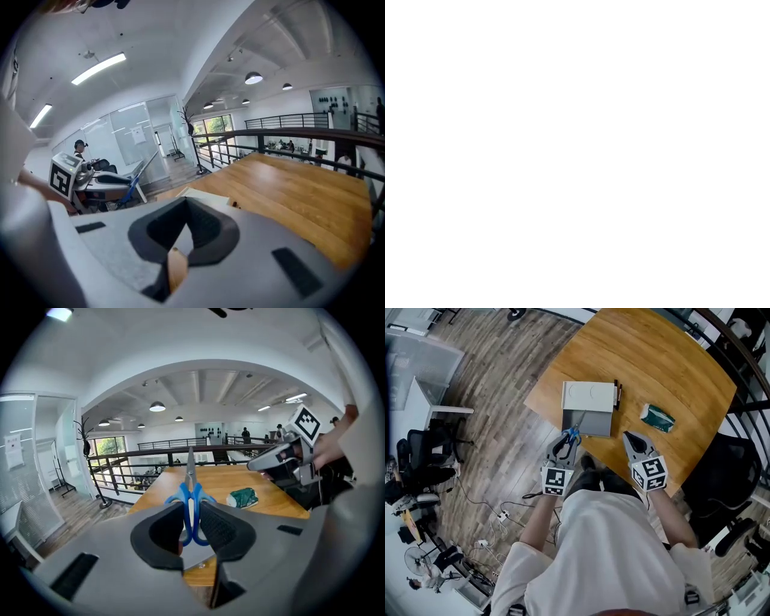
Prompt: How much is the distance from the point at 130,412 to the point at 184,375?
A. 1.9 metres
B. 4.1 metres
Response: B.

Prompt: Is the point at 130,412 farther from the camera than the point at 148,453?
A. Yes
B. No
Response: A.

Prompt: What's the z-distance of the point at 184,375 from the camera?
A. 6.5 metres
B. 13.6 metres
C. 3.1 metres
D. 28.5 metres
Response: C.

Prompt: Find the distance between the point at 240,445 and the camera.
A. 0.4 metres
B. 0.2 metres
C. 1.1 metres
D. 0.7 metres
Response: C.

